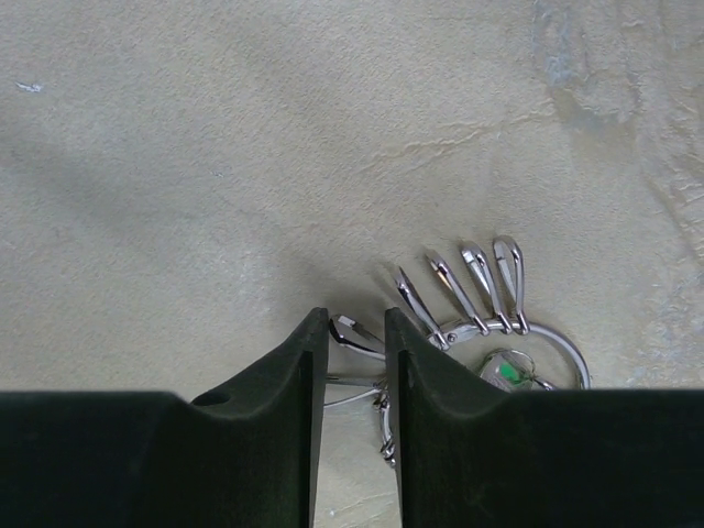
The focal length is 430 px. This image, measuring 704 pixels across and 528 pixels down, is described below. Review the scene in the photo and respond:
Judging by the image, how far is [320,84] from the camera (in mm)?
126

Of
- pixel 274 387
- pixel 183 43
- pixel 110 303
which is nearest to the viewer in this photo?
pixel 274 387

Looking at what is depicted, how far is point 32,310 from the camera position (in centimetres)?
14.5

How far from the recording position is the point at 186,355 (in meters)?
0.16

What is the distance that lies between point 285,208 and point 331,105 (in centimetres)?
3.5

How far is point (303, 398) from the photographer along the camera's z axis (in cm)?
8.6

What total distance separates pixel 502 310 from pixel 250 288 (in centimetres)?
9.1

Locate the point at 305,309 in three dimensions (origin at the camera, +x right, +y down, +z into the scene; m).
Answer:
(-0.019, 0.014, 0.153)

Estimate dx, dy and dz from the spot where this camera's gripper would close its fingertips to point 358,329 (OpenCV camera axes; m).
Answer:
(0.001, 0.006, 0.007)

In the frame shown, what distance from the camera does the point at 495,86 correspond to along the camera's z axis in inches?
5.13

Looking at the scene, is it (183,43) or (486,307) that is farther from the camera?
(486,307)

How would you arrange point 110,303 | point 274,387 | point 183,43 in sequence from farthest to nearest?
1. point 110,303
2. point 183,43
3. point 274,387

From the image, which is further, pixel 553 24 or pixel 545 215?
pixel 545 215

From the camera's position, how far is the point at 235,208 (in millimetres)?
138

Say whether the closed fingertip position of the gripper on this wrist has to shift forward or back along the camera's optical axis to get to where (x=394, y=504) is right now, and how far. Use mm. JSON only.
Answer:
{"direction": "forward", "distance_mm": 41}

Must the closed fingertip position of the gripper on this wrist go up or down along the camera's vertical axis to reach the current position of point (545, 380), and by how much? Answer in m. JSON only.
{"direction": "down", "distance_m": 0.028}

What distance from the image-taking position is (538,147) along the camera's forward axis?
138 millimetres

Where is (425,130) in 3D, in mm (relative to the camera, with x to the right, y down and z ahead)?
(20, -43, 134)

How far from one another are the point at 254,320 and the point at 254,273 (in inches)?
0.71

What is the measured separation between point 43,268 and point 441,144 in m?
0.14

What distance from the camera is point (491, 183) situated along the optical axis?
0.463 feet

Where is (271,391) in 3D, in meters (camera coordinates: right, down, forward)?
(-0.016, 0.022, 0.078)

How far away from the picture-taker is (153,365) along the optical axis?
156mm

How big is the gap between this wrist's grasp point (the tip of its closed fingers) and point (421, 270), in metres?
0.03

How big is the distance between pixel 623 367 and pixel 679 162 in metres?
0.08
